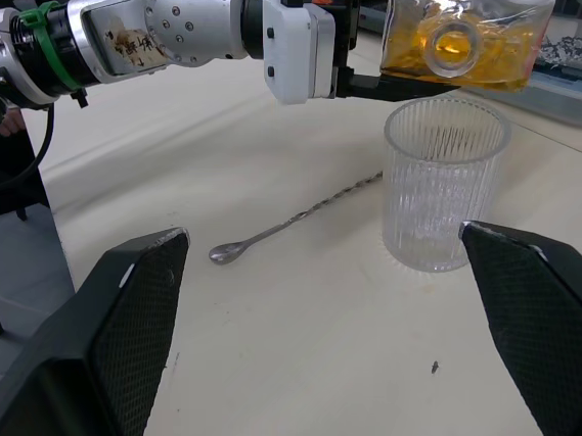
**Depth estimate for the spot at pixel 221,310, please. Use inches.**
approx. 10.4 in

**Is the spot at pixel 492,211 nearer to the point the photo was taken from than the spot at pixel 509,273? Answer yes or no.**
no

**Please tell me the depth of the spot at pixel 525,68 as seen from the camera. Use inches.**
approx. 8.2 in

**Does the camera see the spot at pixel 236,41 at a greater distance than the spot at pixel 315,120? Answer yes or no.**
no

